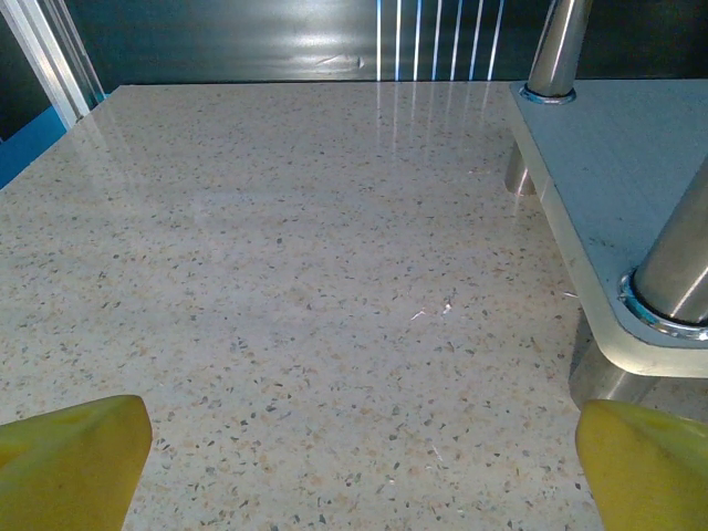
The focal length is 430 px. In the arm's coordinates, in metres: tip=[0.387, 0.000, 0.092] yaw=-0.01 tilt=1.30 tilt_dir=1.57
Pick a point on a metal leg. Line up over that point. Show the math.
Metal leg: pixel (595, 378)
Spot straight below the gripper: below the image
Gap right in the image ≈ 0.090 m
Gap up in the image ≈ 0.048 m
Image right, in the arm's axes = (cos(yaw), sin(yaw)) = (cos(-0.01), sin(-0.01)) = (1.000, -0.010)
Image up, in the arm's axes = (-sin(yaw), cos(yaw)) = (0.010, 1.000)
Move = gap right · image right + gap up · image up = 0.090 · (1.000, -0.010) + 0.048 · (0.010, 1.000) = (0.090, 0.047) m
Target = tip + move = (0.387, 0.000) + (0.090, 0.047) = (0.477, 0.047) m
Distance to move = √(0.090² + 0.047²) = 0.102 m
Lined up already (within 0.02 m)? 0.102 ≥ 0.02, so no
